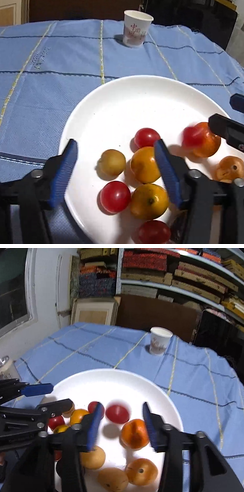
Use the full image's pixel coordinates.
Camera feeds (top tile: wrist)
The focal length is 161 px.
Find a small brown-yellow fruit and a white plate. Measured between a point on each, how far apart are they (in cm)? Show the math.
Small brown-yellow fruit: pixel (112, 162), depth ≈ 14.9 cm
White plate: pixel (131, 98), depth ≈ 22.8 cm
Gap across the image ≈ 7.0 cm
Depth gap = 22.8 − 14.9 = 7.9 cm
Distance = √(gap across the image² + depth gap²) = √(7.0² + 7.9²) = 10.6 cm
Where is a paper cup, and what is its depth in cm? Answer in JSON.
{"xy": [137, 32], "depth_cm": 35.3}
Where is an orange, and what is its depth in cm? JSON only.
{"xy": [206, 143], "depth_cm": 16.8}
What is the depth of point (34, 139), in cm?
18.2
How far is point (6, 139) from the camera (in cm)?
17.1
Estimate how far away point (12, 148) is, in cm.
16.6
